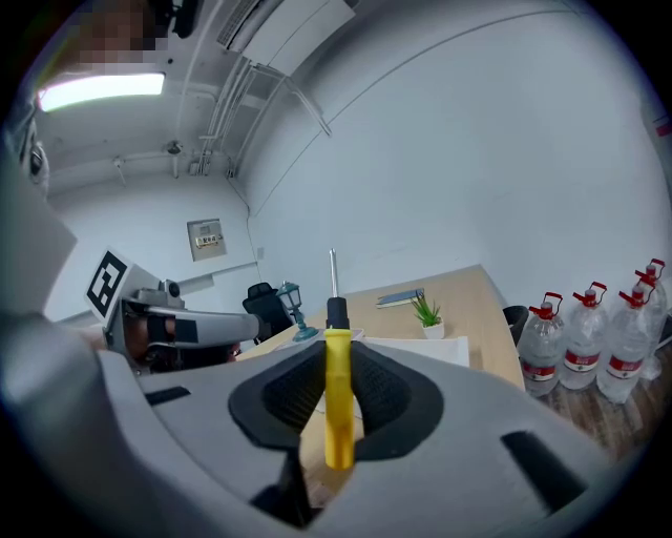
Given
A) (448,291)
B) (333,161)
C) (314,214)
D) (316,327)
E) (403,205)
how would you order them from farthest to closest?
1. (314,214)
2. (333,161)
3. (403,205)
4. (316,327)
5. (448,291)

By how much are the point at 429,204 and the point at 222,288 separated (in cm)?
239.7

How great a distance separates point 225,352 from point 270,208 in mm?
2011

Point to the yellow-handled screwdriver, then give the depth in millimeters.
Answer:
(337, 410), 94 millimeters

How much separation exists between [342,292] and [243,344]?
5.260 feet

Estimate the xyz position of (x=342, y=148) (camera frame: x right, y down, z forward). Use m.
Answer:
(0.044, -0.887, 1.048)

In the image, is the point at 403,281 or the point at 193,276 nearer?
the point at 403,281

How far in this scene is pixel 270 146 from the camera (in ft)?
5.193

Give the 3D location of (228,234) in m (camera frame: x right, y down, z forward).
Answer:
(-1.568, -0.441, 2.012)

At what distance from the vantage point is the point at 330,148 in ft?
3.652

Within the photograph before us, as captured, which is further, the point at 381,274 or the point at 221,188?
the point at 221,188

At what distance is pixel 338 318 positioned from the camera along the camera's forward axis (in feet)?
0.392

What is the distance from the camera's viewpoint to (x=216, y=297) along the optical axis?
1785mm

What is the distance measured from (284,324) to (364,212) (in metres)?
1.760

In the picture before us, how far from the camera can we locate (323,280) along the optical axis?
58.49 inches

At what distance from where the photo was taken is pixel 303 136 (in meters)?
1.243

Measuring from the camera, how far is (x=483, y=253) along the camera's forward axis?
0.667 m

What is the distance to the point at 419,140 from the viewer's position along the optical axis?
72.3cm
